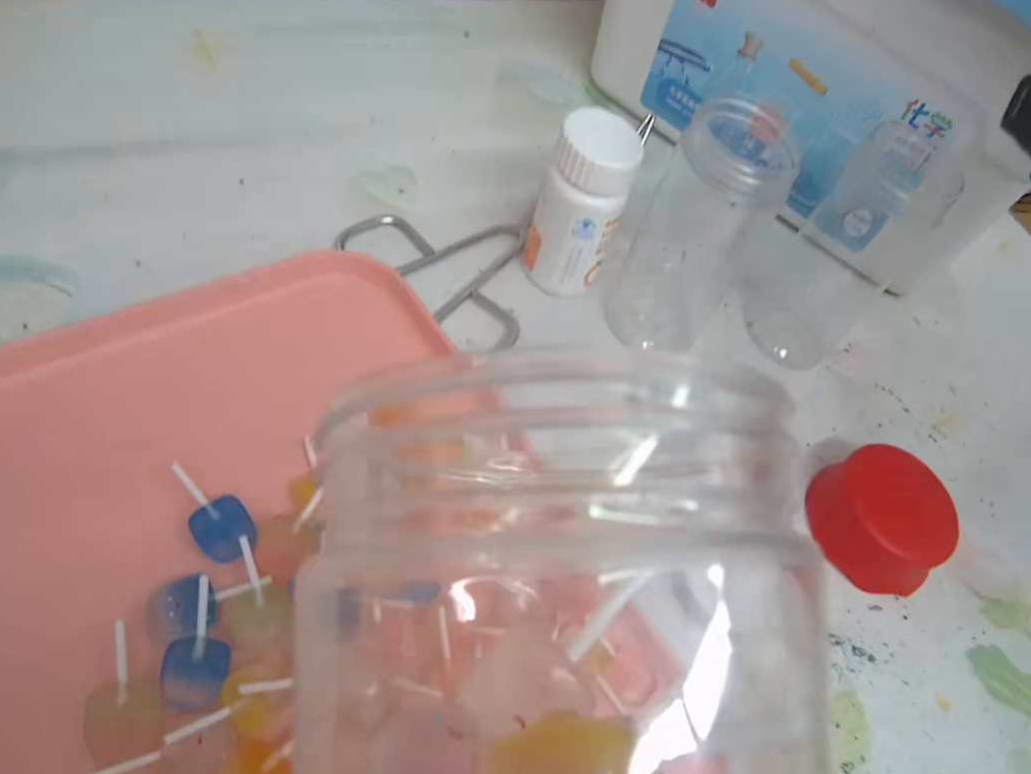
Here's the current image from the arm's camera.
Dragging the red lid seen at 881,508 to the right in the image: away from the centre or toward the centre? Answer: Away from the centre.
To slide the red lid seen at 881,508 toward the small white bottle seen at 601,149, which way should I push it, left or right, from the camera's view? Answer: Left.
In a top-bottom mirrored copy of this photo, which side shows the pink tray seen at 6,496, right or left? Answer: Left.
